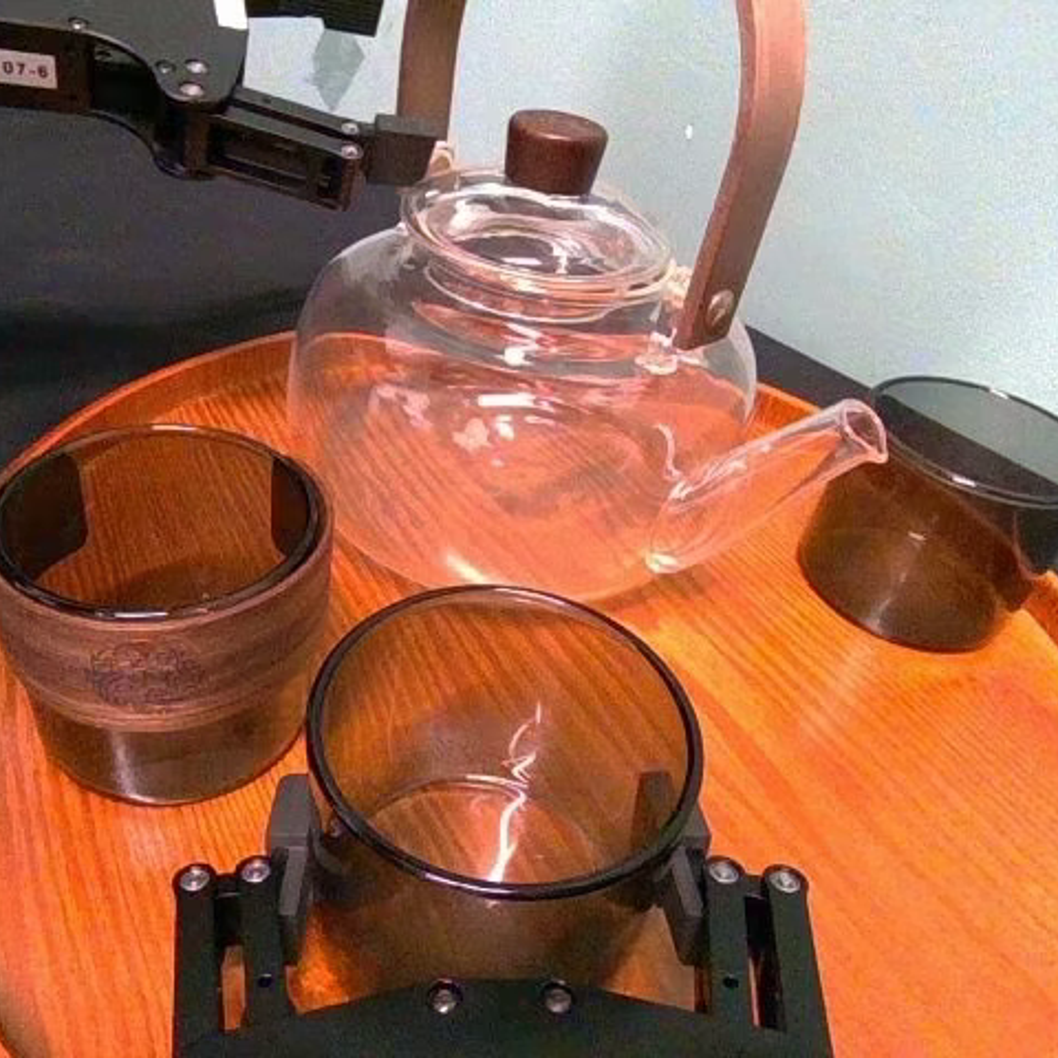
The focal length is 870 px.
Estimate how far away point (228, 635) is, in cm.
16.3
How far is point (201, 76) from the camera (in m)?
0.228
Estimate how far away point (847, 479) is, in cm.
25.9
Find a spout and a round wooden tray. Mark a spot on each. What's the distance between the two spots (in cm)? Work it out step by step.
Spout: at (724, 501), depth ≈ 22.7 cm
Round wooden tray: at (955, 799), depth ≈ 21.8 cm
Gap across the image ≈ 9.5 cm
Depth gap = 22.7 − 21.8 = 0.9 cm
Total distance = √(gap across the image² + depth gap²) = √(9.5² + 0.9²) = 9.5 cm
